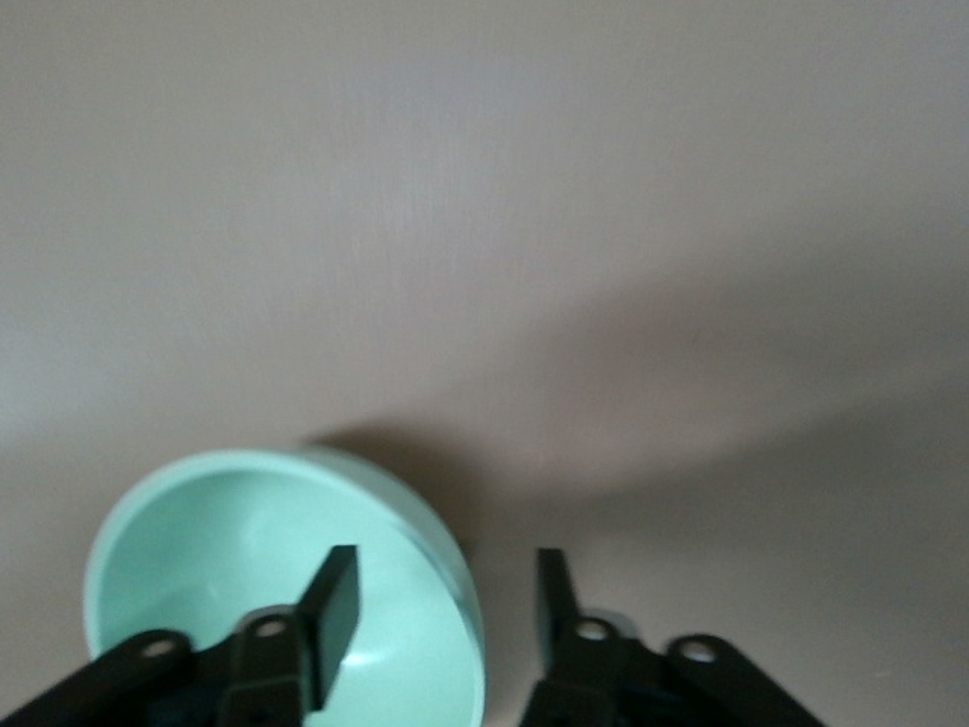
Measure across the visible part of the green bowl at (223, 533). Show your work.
Actual size ≈ 12.9 cm
Edges: (85, 587), (473, 587)
Apparent size = 473 - 85 = 388 px
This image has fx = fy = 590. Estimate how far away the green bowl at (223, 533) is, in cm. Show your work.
Distance = focal length × actual size / apparent size = 590 × 12.9 / 388 = 19.6 cm
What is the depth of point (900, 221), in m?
0.179
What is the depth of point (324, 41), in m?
0.201
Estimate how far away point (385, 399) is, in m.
0.221
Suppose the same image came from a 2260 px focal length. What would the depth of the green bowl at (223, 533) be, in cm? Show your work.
Distance = focal length × actual size / apparent size = 2260 × 12.9 / 388 = 75.1 cm
